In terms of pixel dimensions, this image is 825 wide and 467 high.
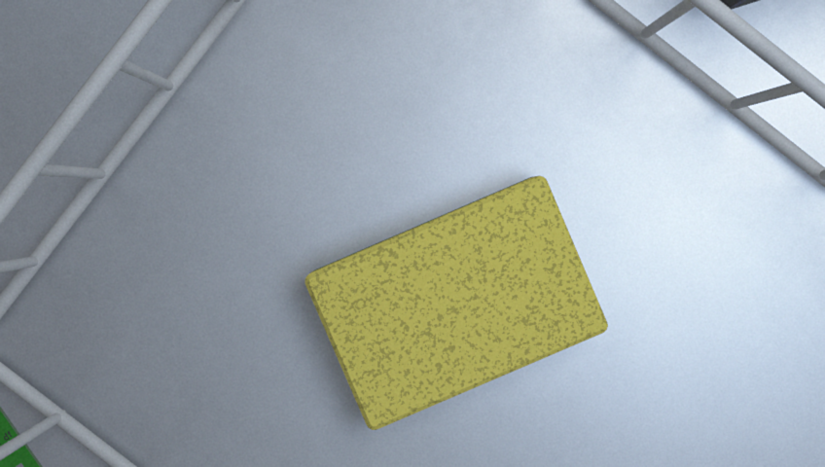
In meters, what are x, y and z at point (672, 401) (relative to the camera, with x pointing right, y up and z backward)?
(0.117, -0.076, -0.474)

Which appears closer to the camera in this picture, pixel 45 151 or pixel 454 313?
pixel 45 151

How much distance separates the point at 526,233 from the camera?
0.446 m

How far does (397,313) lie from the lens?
0.447 m

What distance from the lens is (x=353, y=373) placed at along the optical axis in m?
0.448

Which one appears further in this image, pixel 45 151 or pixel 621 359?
pixel 621 359

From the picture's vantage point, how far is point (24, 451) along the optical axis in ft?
4.466

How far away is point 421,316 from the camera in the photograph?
17.61 inches

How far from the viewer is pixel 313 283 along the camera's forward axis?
447 mm

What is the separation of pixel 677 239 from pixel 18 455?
1.126m

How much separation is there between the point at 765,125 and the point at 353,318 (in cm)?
19.9

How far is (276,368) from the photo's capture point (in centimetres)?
47.3

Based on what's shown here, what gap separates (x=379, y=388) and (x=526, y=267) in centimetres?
8.1

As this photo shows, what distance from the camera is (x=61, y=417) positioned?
466 millimetres

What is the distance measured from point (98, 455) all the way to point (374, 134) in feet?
0.616

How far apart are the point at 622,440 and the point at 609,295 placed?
6.6 centimetres

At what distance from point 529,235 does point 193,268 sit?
5.94 inches

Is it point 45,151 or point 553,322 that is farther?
point 553,322

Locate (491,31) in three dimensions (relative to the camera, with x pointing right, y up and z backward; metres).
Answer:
(0.035, 0.090, -0.468)

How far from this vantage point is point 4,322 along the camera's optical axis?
0.472 metres

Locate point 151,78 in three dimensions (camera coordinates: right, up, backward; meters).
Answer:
(-0.105, 0.062, -0.422)
